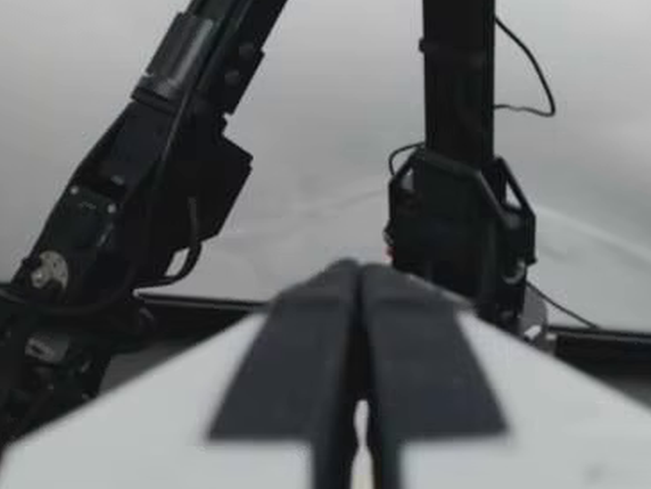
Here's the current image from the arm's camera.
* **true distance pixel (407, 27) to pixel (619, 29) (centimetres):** 14
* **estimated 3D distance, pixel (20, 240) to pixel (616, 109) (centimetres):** 44
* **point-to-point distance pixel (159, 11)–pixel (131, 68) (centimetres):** 5
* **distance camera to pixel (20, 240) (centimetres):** 84
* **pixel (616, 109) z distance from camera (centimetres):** 78
